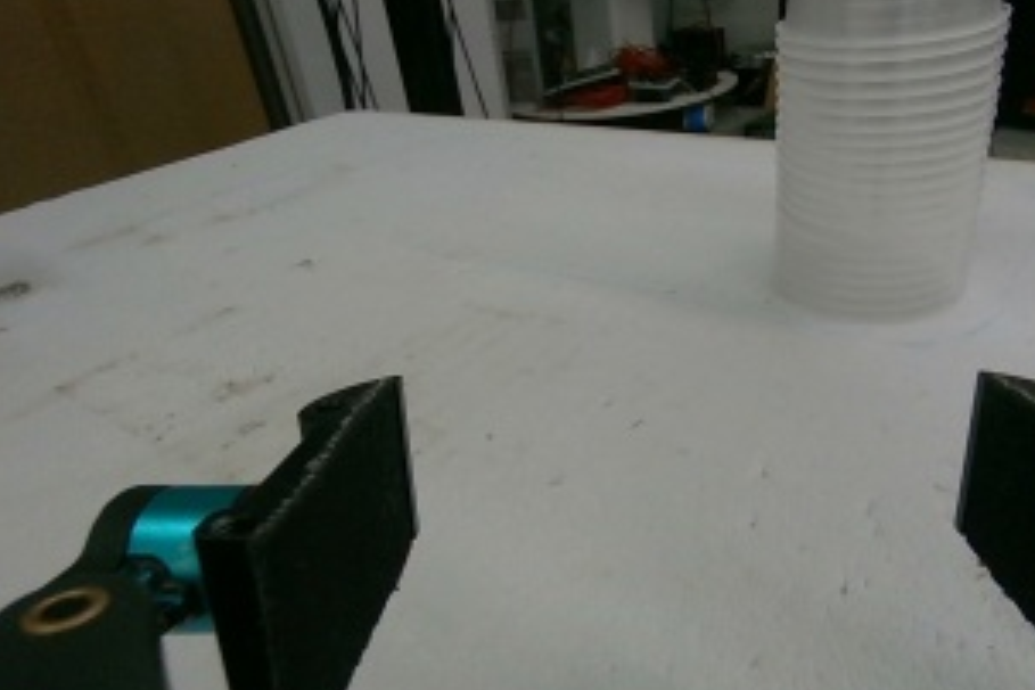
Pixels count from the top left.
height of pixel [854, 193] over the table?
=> ~4.4 cm
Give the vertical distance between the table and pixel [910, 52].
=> ~8.6 cm
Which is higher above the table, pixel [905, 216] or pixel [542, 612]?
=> pixel [905, 216]
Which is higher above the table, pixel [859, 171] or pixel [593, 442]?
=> pixel [859, 171]
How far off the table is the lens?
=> ~12.8 cm
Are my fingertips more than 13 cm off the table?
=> nope
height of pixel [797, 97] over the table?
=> ~7.2 cm
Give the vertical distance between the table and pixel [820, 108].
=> ~6.9 cm
